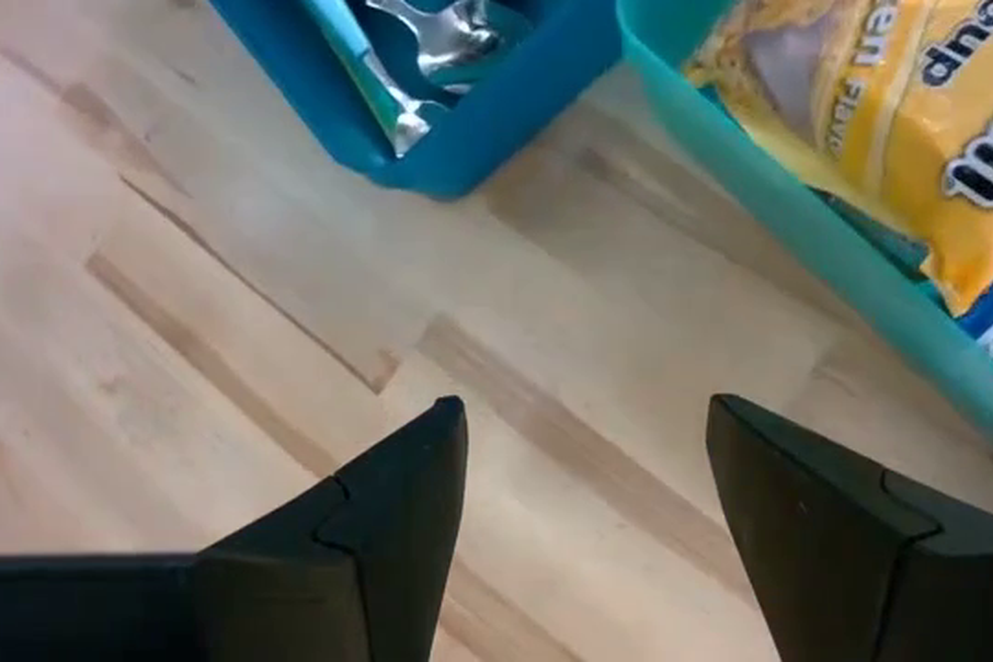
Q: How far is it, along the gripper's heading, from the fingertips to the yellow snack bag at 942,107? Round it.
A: approx. 5 centimeters
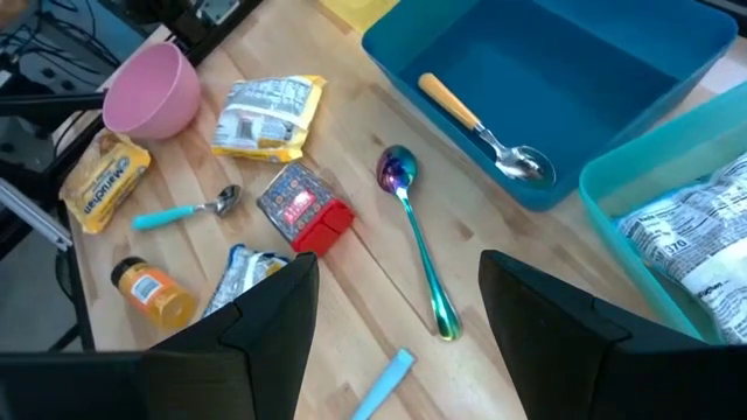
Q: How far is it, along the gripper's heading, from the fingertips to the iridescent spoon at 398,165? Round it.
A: approx. 27 centimeters
